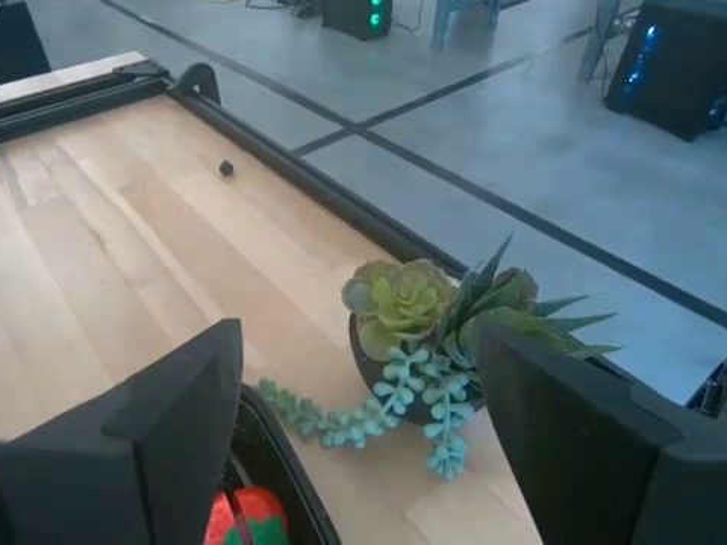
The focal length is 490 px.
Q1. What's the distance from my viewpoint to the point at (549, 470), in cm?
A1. 8.3 cm or so.

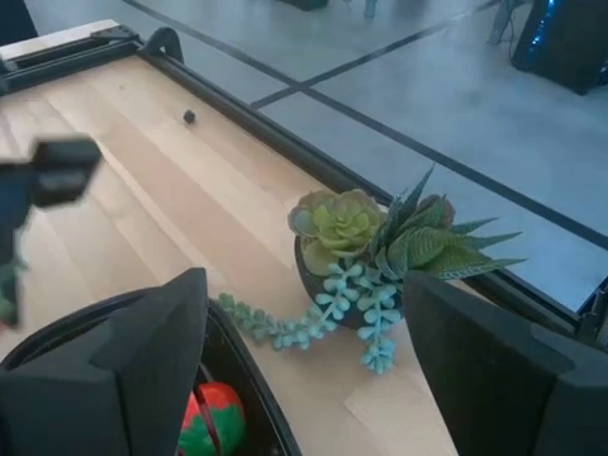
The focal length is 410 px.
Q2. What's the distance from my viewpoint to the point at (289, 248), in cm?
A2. 37.1 cm or so.

